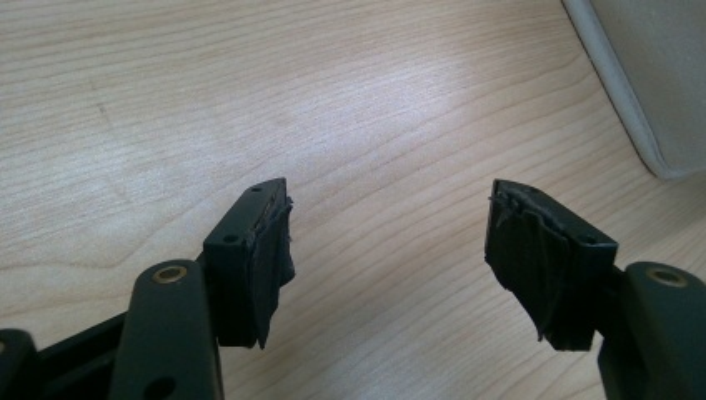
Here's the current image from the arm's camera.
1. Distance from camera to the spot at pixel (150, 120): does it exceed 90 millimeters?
yes
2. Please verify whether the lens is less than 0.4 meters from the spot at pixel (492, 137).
yes
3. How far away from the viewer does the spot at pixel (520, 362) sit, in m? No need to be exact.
0.15 meters
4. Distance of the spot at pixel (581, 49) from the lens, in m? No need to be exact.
0.18 meters
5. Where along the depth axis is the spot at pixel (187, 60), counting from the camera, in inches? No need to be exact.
5 inches
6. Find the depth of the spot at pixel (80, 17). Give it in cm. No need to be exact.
12 centimeters
